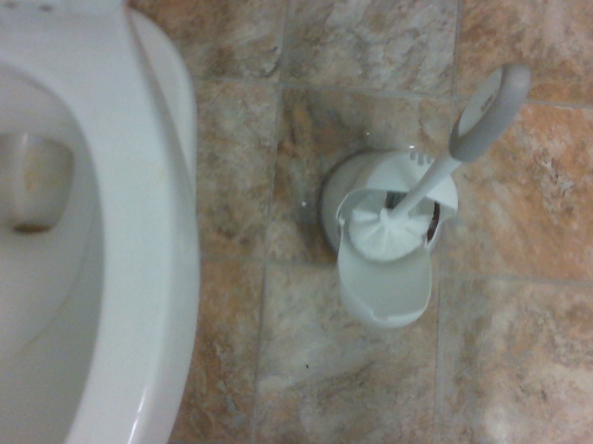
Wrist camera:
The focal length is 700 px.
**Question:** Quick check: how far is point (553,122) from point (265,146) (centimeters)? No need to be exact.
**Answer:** 32

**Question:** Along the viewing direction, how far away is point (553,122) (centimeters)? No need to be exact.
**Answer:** 79

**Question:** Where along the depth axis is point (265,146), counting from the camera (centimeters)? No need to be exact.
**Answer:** 78

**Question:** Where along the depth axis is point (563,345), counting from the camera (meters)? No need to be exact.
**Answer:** 0.77

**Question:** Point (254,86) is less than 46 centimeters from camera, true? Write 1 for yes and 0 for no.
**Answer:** 0

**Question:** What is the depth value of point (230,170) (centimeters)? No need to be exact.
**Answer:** 77

